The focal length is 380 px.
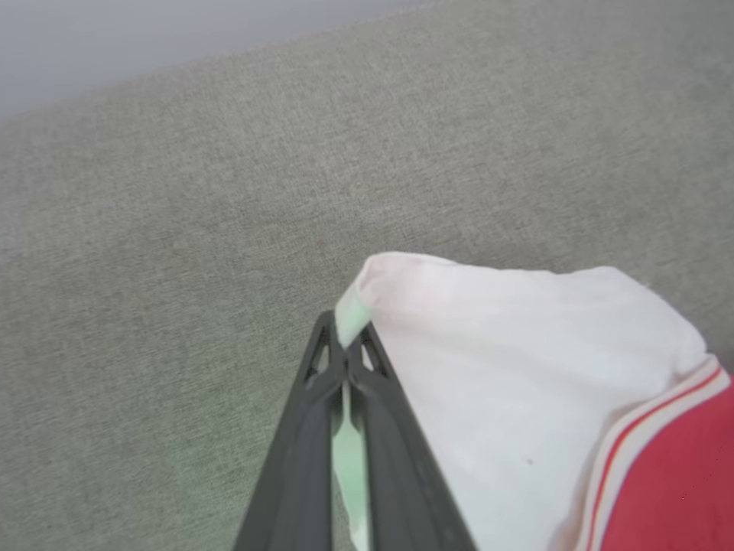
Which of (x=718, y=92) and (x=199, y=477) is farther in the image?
(x=718, y=92)

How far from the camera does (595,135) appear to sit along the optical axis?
220mm

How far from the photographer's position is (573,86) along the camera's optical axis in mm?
213

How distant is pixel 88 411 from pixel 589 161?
0.288 metres

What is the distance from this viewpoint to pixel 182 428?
0.547ft

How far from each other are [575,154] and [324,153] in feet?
0.467

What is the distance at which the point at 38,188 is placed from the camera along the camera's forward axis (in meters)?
0.182

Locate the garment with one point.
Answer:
[546,398]

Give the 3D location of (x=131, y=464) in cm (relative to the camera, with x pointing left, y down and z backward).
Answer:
(10.5, 8.4, -16.2)

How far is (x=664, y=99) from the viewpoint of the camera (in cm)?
22.1

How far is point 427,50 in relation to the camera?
8.27 inches

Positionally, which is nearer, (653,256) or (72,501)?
(72,501)

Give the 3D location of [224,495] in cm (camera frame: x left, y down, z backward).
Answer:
(6.3, 9.7, -16.4)

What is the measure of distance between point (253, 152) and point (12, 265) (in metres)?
0.133

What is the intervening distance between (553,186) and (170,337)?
215mm

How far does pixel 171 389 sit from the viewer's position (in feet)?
0.555

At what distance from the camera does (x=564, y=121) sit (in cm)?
21.6
